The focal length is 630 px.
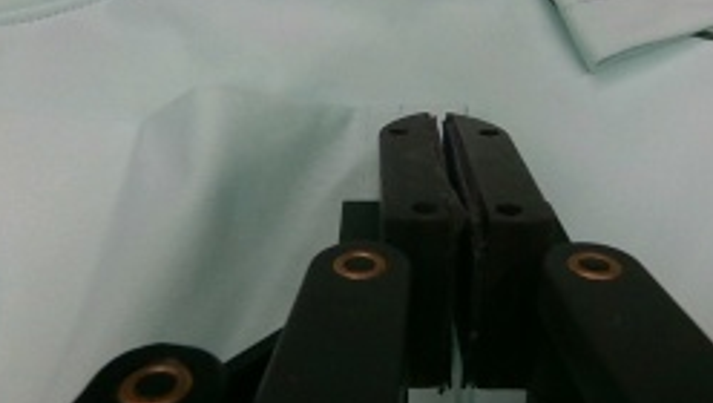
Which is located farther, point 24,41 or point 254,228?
point 24,41

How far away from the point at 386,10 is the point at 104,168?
66mm

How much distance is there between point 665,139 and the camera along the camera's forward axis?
11.6 centimetres

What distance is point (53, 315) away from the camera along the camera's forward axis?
0.114m

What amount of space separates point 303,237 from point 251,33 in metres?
0.055

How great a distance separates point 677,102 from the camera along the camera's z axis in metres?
0.119

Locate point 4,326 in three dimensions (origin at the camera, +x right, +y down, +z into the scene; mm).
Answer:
(-62, 22, 114)

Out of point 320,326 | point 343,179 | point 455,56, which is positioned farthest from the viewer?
point 455,56

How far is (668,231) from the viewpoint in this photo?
11.0cm

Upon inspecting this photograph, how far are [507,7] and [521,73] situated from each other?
0.017m

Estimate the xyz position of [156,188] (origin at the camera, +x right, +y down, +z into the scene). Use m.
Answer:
(-0.038, -0.003, 0.121)

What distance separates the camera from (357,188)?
4.06 inches

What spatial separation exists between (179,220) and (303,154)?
0.026m

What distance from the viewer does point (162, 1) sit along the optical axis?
141mm

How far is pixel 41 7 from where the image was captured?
0.144m

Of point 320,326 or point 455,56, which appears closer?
point 320,326

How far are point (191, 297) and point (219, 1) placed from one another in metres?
0.072

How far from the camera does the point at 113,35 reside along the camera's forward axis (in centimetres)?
13.8

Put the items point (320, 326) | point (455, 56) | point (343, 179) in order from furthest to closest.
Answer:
point (455, 56) → point (343, 179) → point (320, 326)

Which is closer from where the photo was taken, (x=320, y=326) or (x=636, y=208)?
(x=320, y=326)

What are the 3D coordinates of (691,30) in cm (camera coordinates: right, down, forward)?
(6.9, -3.5, 12.3)

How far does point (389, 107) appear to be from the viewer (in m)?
0.118

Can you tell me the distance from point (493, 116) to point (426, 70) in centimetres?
1.8
